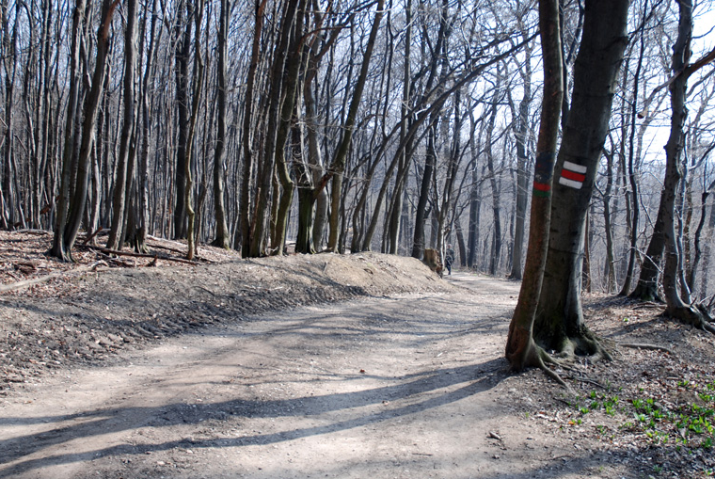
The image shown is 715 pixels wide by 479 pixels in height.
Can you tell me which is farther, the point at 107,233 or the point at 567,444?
the point at 107,233

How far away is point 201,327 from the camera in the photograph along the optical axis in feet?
25.5

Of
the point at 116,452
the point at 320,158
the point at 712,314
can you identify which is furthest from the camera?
the point at 320,158

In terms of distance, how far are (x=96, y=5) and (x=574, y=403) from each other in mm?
23536

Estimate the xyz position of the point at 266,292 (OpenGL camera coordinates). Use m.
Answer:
(-1.74, -1.02, -10.00)

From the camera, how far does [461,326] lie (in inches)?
373

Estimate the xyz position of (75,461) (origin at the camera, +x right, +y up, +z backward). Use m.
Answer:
(-1.92, -1.52, -3.53)

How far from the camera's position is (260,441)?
4024 millimetres

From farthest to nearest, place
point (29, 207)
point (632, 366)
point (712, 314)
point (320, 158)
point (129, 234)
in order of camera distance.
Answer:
point (29, 207) → point (320, 158) → point (129, 234) → point (712, 314) → point (632, 366)

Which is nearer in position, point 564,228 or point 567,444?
point 567,444

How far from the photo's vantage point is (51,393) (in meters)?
4.87

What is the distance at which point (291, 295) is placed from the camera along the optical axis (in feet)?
34.1

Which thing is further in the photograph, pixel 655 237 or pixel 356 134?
pixel 356 134

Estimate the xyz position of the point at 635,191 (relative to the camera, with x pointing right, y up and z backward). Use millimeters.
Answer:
(6719, 1154, -12406)

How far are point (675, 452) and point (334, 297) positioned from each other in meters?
7.89

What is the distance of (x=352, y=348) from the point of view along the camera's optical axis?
284 inches

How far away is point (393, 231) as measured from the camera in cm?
2026

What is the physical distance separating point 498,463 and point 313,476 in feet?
4.57

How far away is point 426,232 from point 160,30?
53319 millimetres

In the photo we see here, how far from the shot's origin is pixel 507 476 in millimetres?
3630

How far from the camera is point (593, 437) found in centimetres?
427

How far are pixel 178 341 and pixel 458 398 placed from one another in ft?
12.9

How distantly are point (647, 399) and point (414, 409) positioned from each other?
2.39 m
